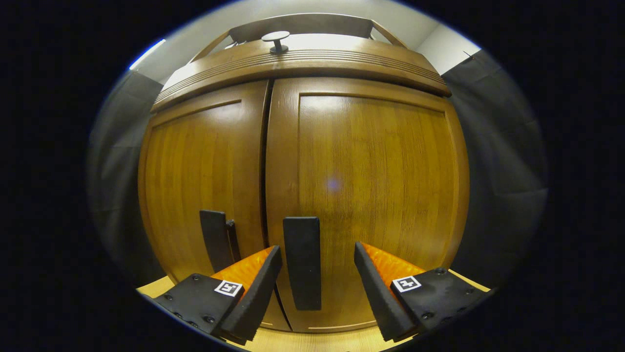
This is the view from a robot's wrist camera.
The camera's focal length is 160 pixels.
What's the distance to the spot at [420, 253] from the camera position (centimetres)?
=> 15.8 cm
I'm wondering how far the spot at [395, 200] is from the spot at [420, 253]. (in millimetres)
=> 104 mm
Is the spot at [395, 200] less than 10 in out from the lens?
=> yes
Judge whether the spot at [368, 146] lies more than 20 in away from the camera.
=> no
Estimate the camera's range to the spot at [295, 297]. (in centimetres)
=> 12.3 cm
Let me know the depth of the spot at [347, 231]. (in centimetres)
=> 16.3 cm
